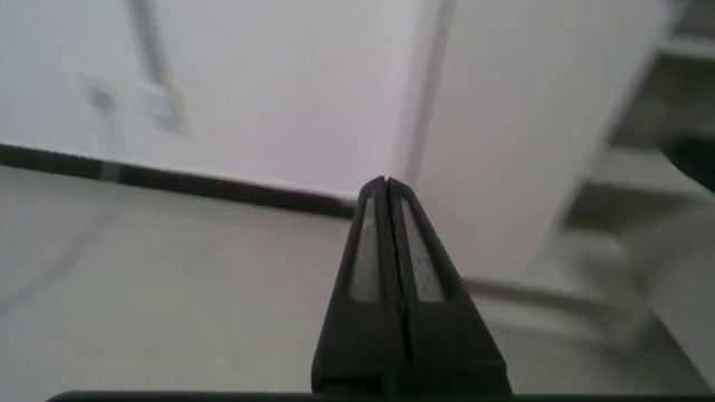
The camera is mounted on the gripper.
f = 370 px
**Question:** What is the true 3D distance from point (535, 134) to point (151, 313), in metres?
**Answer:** 0.801 metres

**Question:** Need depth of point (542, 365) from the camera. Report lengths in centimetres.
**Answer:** 76.9 centimetres

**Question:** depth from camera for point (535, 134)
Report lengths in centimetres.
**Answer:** 53.4 centimetres

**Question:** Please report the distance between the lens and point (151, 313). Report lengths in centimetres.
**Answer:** 75.4 centimetres

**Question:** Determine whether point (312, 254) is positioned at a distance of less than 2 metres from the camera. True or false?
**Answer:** true

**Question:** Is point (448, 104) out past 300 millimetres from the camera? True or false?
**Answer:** true

